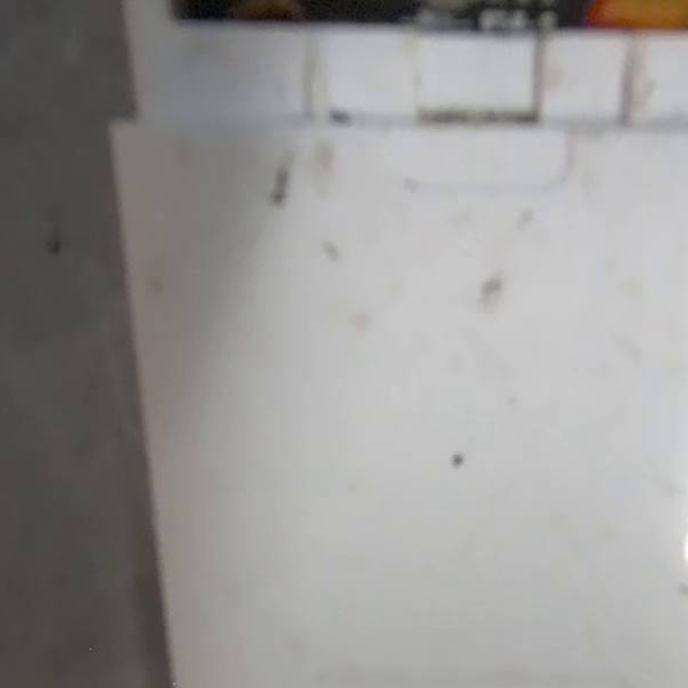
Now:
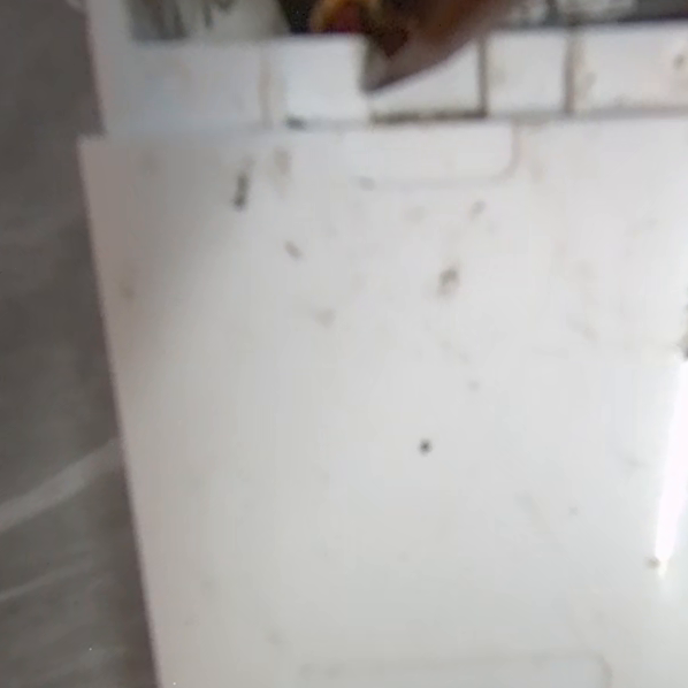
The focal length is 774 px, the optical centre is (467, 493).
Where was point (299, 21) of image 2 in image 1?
moved
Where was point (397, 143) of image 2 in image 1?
moved
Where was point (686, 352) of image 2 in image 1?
moved
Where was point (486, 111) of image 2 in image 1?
moved
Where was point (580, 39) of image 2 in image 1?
moved
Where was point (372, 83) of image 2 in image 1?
moved
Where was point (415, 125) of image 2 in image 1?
moved
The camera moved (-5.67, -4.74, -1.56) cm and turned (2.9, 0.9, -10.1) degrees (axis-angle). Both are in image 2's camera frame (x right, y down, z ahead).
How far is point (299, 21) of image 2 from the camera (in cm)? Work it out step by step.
Match in image 1: it moved, so can't triangulate
Estimated depth ≈ 6.4 cm
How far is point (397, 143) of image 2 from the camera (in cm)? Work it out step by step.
Match in image 1: it moved, so can't triangulate
Estimated depth ≈ 6.2 cm
